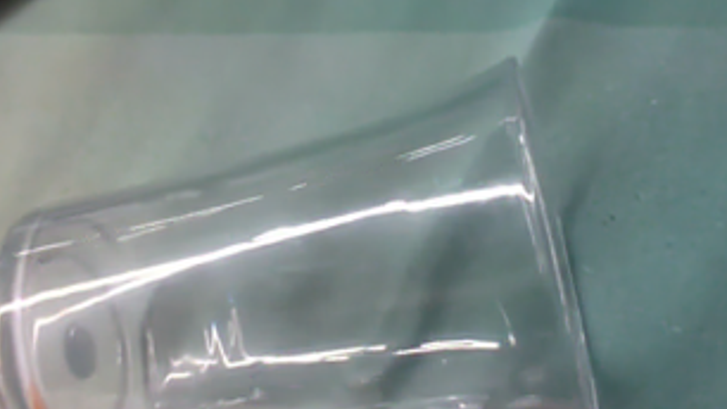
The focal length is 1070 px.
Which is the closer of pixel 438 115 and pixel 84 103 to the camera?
pixel 438 115

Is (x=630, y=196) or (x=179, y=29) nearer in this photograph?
(x=630, y=196)

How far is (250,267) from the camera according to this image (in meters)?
0.288

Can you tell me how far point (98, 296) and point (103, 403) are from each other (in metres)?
0.027

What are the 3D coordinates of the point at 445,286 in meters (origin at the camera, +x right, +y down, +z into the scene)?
(0.022, 0.022, 0.288)

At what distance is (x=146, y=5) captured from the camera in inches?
13.92

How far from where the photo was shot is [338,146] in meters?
0.322

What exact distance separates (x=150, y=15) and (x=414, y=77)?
0.091 m

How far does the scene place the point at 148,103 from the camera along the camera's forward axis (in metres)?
0.341

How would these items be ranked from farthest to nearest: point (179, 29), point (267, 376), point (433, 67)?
point (179, 29)
point (433, 67)
point (267, 376)

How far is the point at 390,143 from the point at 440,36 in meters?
0.039

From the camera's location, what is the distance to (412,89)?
0.325 metres

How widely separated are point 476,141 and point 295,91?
6.0 centimetres

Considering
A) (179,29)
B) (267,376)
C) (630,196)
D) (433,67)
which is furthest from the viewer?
(179,29)

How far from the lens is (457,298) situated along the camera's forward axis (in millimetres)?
288

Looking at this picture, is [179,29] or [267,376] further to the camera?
[179,29]

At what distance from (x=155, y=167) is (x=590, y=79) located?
0.441ft

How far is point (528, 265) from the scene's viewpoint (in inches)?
11.66

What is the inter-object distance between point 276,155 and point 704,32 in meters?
0.134

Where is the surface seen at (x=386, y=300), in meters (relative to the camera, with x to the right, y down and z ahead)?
(0.006, 0.025, 0.285)

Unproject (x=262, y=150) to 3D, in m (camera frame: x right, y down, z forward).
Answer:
(-0.030, -0.016, 0.328)

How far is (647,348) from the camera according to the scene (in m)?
0.286

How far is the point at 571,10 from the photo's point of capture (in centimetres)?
32.4
